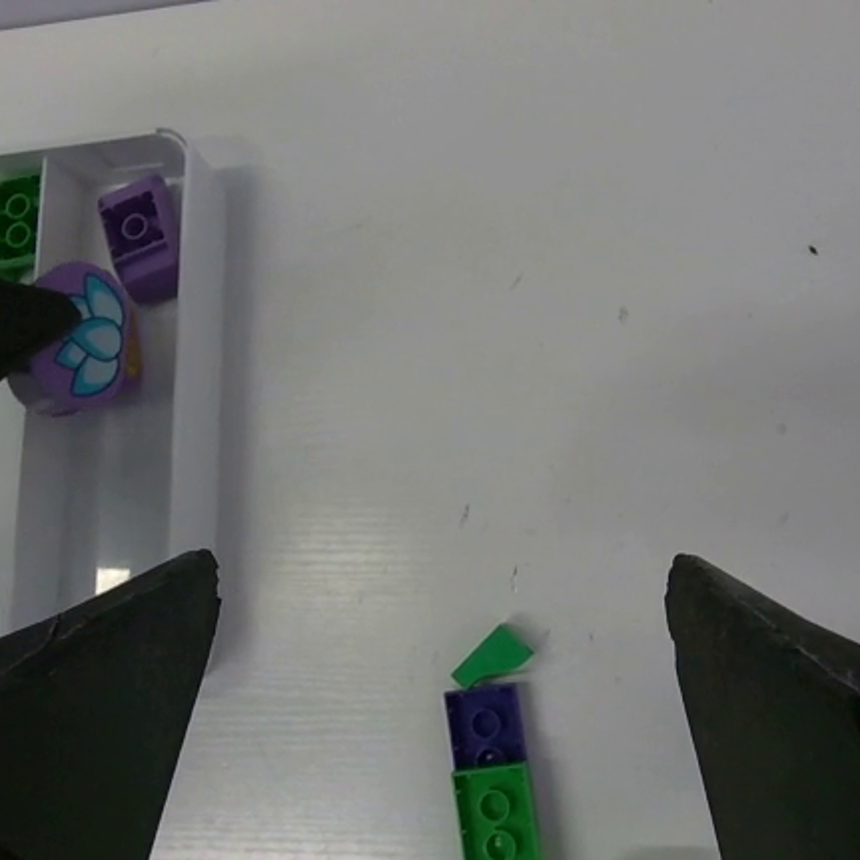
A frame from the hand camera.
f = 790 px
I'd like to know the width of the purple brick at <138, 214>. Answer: Looks like 3.5 cm.
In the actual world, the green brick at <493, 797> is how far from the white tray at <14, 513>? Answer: About 27.6 cm.
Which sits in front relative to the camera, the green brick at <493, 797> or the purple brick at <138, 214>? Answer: the green brick
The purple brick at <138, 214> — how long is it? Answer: 6.0 cm.
